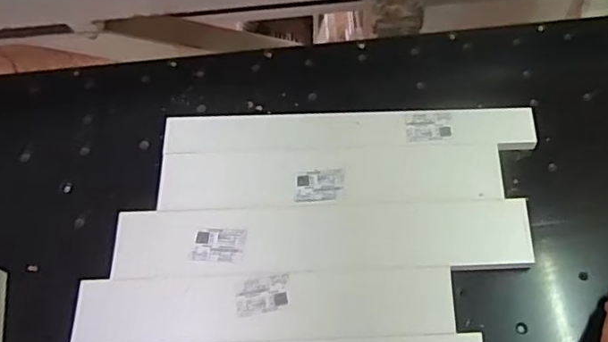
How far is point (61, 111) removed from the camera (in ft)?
2.564

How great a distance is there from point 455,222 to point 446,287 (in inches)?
3.12

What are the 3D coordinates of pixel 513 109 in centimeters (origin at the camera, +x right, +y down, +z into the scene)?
(26.5, -7.8, 68.4)

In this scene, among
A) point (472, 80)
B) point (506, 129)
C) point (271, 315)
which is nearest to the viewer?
point (271, 315)

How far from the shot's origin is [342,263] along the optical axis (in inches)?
23.80

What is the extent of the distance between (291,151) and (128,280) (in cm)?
23.6

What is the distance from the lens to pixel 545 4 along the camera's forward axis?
3.646 ft

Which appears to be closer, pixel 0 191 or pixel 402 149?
pixel 402 149

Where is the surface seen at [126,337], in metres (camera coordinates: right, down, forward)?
(-0.183, 0.176, 0.606)

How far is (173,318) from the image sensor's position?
60.8 centimetres

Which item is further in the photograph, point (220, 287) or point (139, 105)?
point (139, 105)

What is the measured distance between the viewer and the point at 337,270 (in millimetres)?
603

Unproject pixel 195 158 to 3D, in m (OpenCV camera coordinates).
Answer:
(-0.126, -0.012, 0.709)

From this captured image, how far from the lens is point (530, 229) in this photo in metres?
0.609

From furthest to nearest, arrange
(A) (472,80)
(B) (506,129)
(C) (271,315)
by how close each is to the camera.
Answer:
(A) (472,80) → (B) (506,129) → (C) (271,315)

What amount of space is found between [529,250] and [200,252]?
36.9cm

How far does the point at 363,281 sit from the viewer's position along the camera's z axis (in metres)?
0.592

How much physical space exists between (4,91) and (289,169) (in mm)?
391

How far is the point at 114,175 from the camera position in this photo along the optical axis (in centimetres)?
72.5

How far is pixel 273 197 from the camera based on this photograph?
66.8 cm

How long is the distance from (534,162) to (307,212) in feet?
0.939

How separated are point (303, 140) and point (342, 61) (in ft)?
0.472

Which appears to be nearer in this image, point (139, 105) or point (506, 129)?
point (506, 129)
